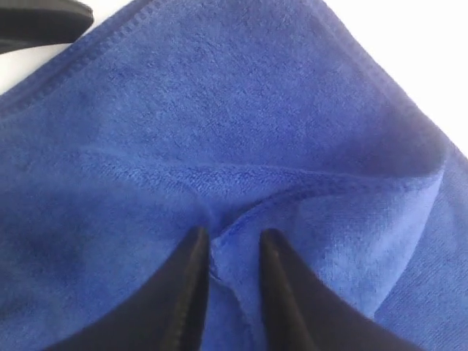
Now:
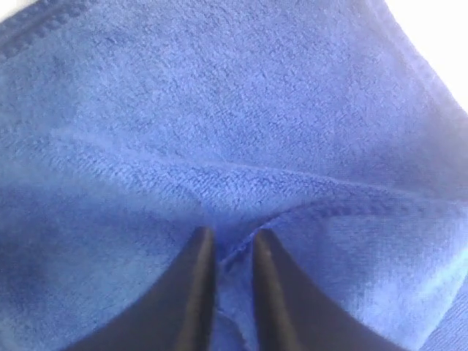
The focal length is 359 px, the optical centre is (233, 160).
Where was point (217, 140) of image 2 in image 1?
[209, 145]
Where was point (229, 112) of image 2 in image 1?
[218, 123]
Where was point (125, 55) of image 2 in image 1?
[133, 85]
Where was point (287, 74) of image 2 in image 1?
[263, 90]
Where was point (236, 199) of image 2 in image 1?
[225, 191]
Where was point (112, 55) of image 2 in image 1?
[123, 86]
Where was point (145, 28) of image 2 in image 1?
[147, 63]
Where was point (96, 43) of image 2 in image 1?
[111, 78]
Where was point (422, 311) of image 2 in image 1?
[375, 271]
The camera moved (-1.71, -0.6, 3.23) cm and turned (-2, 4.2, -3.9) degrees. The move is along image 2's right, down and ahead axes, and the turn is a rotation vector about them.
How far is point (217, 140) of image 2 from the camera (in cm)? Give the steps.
In image 1: (209, 145)
Lens distortion: small
Without the rotation = (209, 145) rotated by (2, -4.2, 3.9) degrees = (184, 130)
Disparity in x = 184 - 217 = -33 px
Pixels from centre = 184 - 233 = -49 px
Depth = (focal length * move right - pixels from centre * move ahead) / disparity = (359 * (-1.71) - (-49) * 3.23) / (-33) = (-613.89 - (-158.27)) / (-33) = -455.62 / (-33) = 13.8 cm
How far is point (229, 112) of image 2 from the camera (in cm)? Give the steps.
In image 1: (218, 123)
Lens distortion: small
Without the rotation = (218, 123) rotated by (2, -4.2, 3.9) degrees = (194, 108)
Disparity in x = 194 - 229 = -35 px
Pixels from centre = 194 - 233 = -39 px
Depth = (focal length * move right - pixels from centre * move ahead) / disparity = (359 * (-1.71) - (-39) * 3.23) / (-35) = (-613.89 - (-125.97)) / (-35) = -487.92 / (-35) = 13.9 cm
